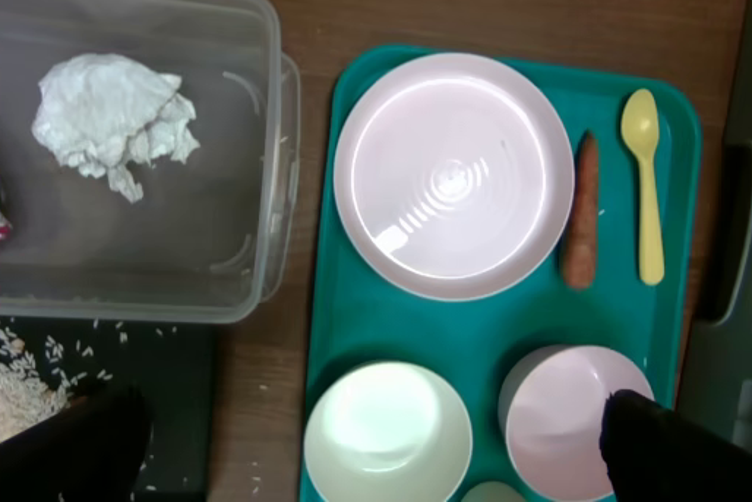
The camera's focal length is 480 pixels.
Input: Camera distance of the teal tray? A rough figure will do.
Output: 39 cm
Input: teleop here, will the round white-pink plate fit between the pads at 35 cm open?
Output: Yes
